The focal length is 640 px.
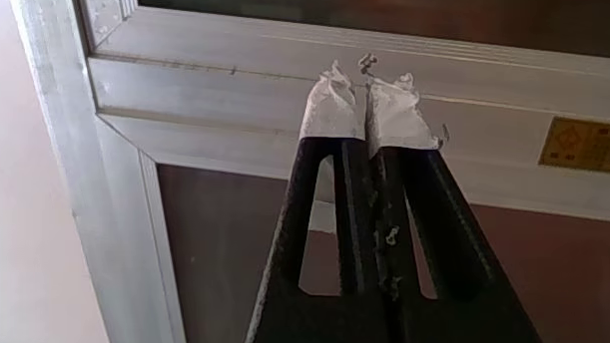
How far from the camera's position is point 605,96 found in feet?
1.117

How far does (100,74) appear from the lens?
14.96 inches

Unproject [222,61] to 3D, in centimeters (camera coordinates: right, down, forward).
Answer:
(-4.7, -6.3, 36.2)

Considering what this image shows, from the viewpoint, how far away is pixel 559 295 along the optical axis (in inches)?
18.66

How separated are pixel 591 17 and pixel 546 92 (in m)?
0.046

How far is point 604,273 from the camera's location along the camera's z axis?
0.448 meters

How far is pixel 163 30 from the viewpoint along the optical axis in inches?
13.96

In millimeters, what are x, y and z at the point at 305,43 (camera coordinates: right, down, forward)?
(0, -70, 346)

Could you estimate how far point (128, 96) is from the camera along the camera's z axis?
38.7 centimetres

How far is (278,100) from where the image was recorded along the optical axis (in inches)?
14.51

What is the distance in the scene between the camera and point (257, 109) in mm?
375

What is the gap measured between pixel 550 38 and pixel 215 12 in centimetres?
17.8

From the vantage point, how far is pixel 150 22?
1.158ft

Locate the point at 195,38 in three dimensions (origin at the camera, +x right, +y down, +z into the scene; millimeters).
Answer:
(-61, -75, 355)
